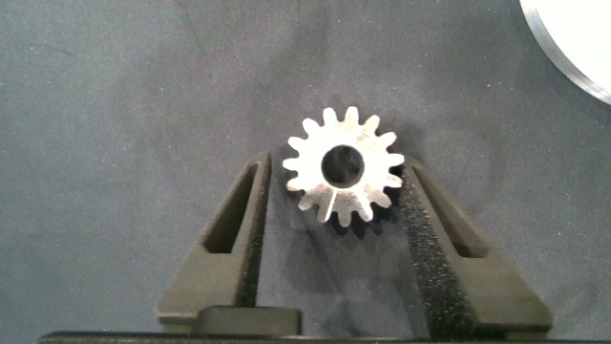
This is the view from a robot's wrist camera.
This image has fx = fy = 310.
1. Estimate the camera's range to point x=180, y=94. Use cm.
13.9 cm
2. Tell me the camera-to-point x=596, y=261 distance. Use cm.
13.0 cm
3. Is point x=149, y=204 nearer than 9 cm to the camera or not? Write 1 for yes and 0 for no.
0
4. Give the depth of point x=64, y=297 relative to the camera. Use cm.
15.1 cm
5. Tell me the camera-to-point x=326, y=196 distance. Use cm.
11.6 cm
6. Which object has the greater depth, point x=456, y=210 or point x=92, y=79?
point x=92, y=79
